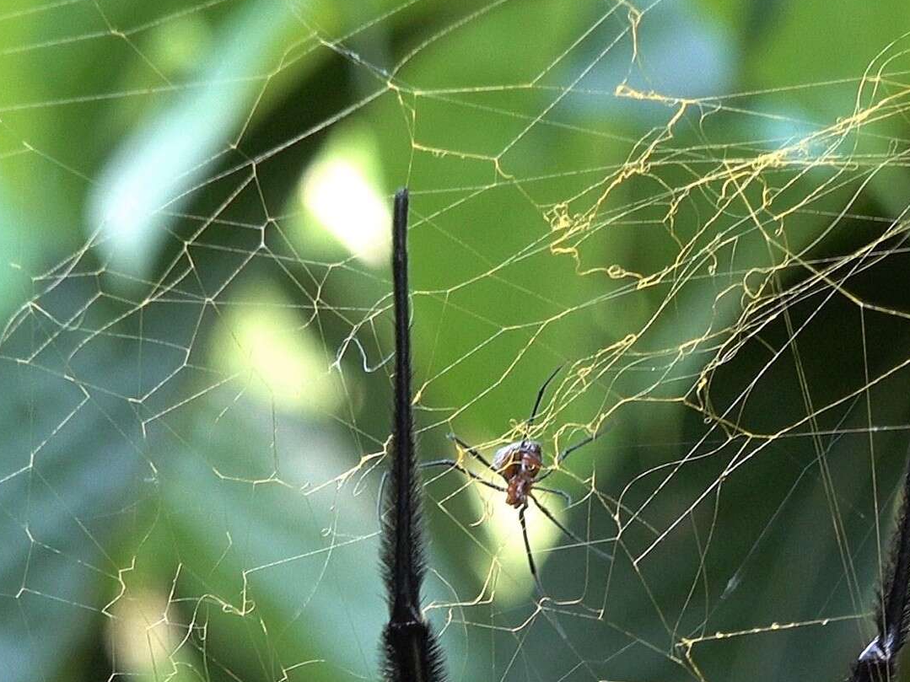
From where the picture was taken, the small male spider at 519,473 is about 12.6 centimetres away.
